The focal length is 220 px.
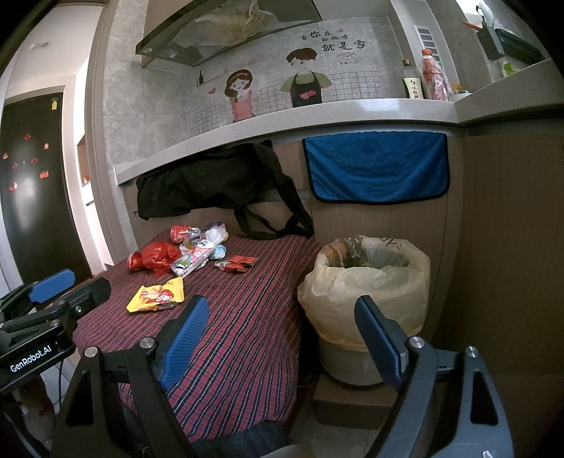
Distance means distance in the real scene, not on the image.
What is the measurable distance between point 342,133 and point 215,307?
1.503ft

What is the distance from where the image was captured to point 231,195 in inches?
22.99

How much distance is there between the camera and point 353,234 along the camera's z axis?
0.54 m

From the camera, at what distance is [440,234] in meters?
0.45

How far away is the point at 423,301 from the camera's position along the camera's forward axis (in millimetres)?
290

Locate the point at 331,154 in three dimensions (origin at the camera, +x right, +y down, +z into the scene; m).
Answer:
(0.120, -0.200, 0.480)

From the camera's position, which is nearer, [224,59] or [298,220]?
[298,220]

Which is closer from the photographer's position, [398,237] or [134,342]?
[134,342]

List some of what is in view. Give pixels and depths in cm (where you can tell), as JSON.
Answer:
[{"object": "wooden wall panel", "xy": [510, 246]}, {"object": "bin", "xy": [366, 282], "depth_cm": 30.2}, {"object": "yellow bag", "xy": [157, 294], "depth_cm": 35.3}, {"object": "dark door", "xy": [31, 183]}]

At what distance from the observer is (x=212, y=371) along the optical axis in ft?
0.73

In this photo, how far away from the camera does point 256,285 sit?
0.38m

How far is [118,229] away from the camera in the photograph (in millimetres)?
864

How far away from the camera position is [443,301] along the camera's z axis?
502mm

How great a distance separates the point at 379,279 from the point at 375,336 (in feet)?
0.80

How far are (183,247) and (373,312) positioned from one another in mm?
555

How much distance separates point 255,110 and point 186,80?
0.63 meters

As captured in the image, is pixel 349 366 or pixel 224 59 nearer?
pixel 349 366

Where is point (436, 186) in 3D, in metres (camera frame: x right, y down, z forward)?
(0.368, -0.125, 0.406)
